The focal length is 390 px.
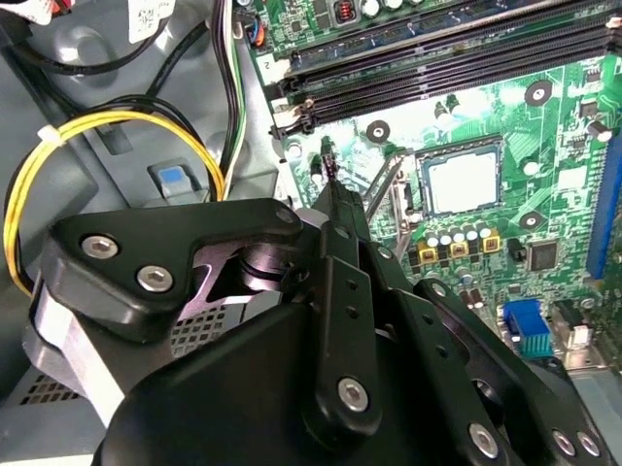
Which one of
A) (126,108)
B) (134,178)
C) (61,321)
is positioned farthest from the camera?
(134,178)

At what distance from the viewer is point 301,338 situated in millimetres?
80

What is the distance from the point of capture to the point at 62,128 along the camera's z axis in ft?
0.427

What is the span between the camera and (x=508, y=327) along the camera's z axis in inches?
10.41

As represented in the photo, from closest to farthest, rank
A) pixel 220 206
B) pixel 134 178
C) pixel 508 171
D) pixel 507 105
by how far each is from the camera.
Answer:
pixel 220 206
pixel 507 105
pixel 508 171
pixel 134 178

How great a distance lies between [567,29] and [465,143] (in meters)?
0.060

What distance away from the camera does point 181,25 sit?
7.02 inches

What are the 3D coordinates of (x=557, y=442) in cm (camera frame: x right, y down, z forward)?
(5.0, 4.3, 7.8)

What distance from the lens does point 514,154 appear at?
0.197 m

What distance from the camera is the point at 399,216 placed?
8.69 inches

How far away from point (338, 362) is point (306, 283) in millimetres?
34

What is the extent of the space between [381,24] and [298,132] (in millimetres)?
58

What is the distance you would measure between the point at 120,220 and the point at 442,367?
7.4cm

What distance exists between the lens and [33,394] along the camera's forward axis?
0.437ft

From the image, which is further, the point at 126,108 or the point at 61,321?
the point at 126,108

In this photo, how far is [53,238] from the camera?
6.9cm

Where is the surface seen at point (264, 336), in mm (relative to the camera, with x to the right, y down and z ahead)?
(-9, 21, 75)

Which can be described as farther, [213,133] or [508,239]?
[508,239]

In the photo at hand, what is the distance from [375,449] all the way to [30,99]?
215 millimetres

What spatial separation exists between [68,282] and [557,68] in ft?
0.666

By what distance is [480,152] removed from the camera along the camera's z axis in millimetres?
193

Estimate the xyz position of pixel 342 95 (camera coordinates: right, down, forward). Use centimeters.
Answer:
(1.5, -6.4, 18.0)

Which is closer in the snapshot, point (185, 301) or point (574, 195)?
point (185, 301)
